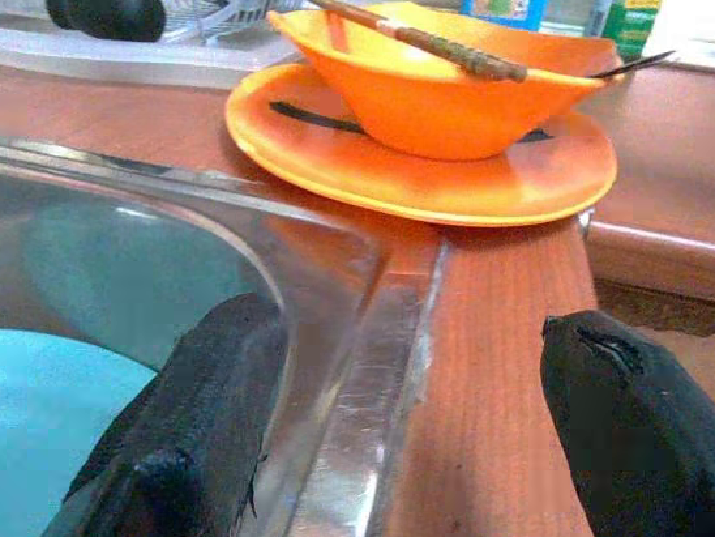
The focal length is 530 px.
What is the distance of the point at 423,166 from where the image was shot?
0.897 ft

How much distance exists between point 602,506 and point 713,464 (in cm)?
2.3

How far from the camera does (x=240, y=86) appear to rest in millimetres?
316

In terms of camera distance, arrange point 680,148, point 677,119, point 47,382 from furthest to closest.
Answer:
point 677,119 > point 680,148 > point 47,382

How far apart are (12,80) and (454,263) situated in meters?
0.339

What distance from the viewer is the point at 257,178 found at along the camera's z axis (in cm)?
25.7

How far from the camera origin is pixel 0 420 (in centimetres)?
24.3

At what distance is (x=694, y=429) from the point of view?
63 millimetres

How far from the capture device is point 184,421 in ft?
0.206

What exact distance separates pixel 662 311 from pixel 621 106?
0.809 ft

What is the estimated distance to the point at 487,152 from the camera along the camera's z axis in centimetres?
27.8

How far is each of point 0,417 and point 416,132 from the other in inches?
9.44

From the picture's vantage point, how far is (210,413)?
2.55 inches

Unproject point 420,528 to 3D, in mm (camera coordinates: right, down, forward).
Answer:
(15, 61, 121)

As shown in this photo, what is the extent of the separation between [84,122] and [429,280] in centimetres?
23.7

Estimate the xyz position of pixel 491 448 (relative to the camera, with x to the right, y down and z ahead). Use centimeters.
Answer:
(3.7, 5.0, 14.2)

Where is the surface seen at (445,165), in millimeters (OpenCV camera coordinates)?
(46, -54, 278)

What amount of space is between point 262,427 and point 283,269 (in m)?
0.116

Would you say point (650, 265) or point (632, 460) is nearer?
point (632, 460)

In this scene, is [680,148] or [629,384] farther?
[680,148]

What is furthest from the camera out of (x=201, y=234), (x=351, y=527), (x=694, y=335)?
(x=694, y=335)

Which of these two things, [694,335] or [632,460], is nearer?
[632,460]

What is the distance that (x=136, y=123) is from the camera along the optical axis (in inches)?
12.36
